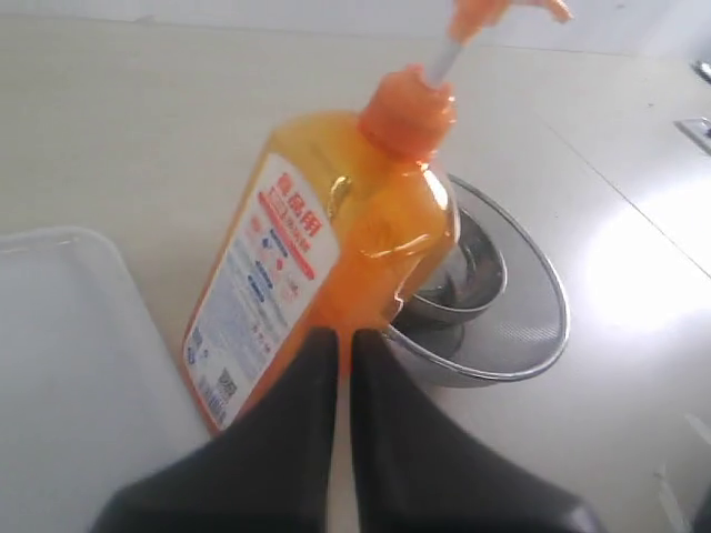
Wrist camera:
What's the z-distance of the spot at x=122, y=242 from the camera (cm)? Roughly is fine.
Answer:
Approximately 41 cm
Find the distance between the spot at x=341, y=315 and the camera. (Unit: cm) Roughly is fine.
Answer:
Approximately 25 cm
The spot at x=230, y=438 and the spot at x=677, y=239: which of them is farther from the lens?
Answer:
The spot at x=677, y=239
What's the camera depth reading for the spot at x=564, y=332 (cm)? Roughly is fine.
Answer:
Approximately 42 cm
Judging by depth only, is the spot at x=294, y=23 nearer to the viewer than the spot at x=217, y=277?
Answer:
No
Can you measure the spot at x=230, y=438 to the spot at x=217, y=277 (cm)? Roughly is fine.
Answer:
Approximately 24 cm
